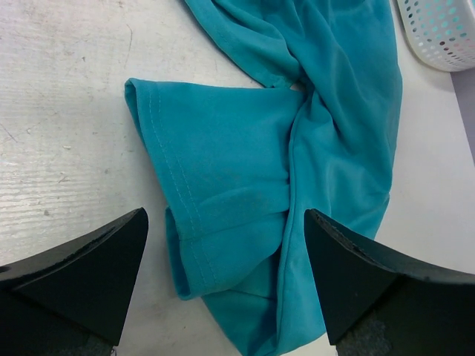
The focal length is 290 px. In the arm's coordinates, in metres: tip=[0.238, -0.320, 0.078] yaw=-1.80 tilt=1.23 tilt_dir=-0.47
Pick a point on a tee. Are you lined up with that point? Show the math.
Tee: at (223, 171)
Where the gripper would land, going straight down: (209, 218)
Offset right in the picture ≈ 0.013 m
Offset up in the picture ≈ 0.032 m
Picture right, in the arm's axes = (cos(yaw), sin(yaw)) = (cos(-1.80), sin(-1.80)) = (-0.227, -0.974)
Picture up, in the arm's axes = (-sin(yaw), cos(yaw)) = (0.974, -0.227)
Move = offset right · picture right + offset up · picture up = 0.013 · (-0.227, -0.974) + 0.032 · (0.974, -0.227) = (0.028, -0.020) m
Target = tip + move = (0.238, -0.320) + (0.028, -0.020) = (0.266, -0.340) m
Length of the move = √(0.028² + (-0.020)²) = 0.034 m
Lined up (within 0.02 m)? 0.034 ≥ 0.02, so no
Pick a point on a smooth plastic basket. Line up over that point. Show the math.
Smooth plastic basket: at (441, 33)
Where the gripper would land, going straight down: (209, 218)
Offset right in the picture ≈ 0.334 m
Offset up in the picture ≈ 0.277 m
Picture right, in the arm's axes = (cos(yaw), sin(yaw)) = (cos(-1.80), sin(-1.80)) = (-0.227, -0.974)
Picture up, in the arm's axes = (-sin(yaw), cos(yaw)) = (0.974, -0.227)
Move = offset right · picture right + offset up · picture up = 0.334 · (-0.227, -0.974) + 0.277 · (0.974, -0.227) = (0.194, -0.388) m
Target = tip + move = (0.238, -0.320) + (0.194, -0.388) = (0.432, -0.708) m
Length of the move = √(0.194² + (-0.388)²) = 0.434 m
Lined up to begin with (within 0.02 m)? 0.434 ≥ 0.02, so no
